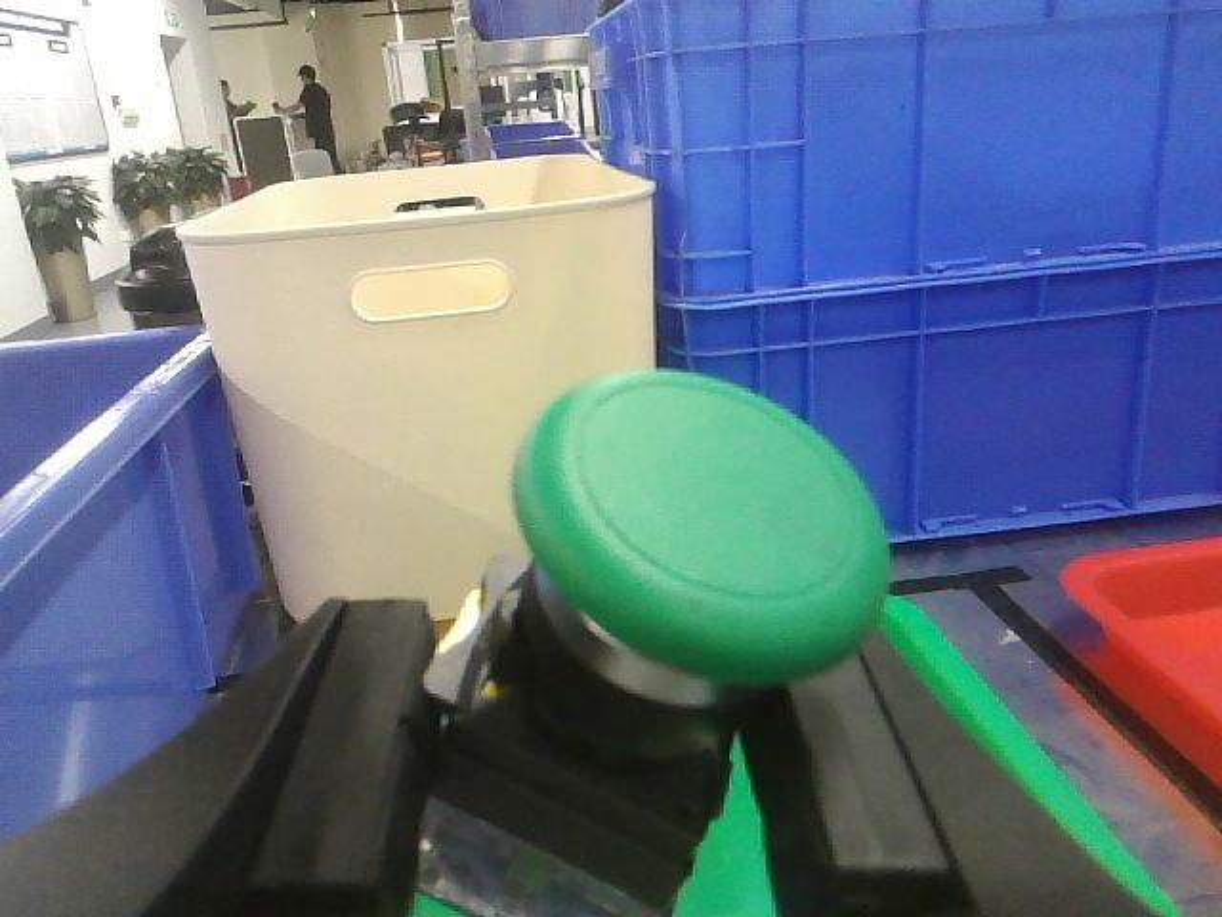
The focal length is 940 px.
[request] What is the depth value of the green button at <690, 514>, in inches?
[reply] About 3.3in.
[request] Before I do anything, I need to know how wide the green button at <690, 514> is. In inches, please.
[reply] About 1.4in across.
